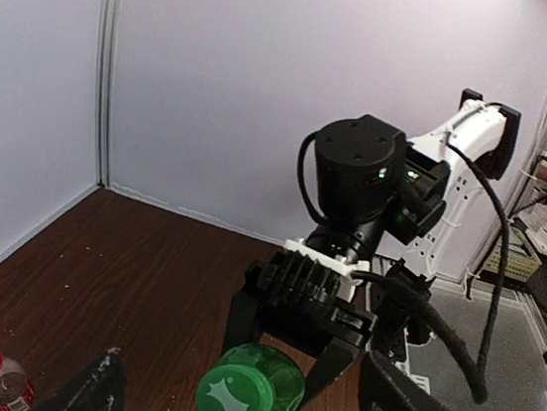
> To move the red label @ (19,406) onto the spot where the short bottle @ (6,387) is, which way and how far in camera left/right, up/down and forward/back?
Left by 0.2 cm, up by 3.0 cm and back by 1.0 cm
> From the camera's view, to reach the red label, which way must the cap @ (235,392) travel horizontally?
Left
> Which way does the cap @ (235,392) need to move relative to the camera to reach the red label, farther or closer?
Farther
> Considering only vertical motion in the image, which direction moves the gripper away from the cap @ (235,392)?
Up
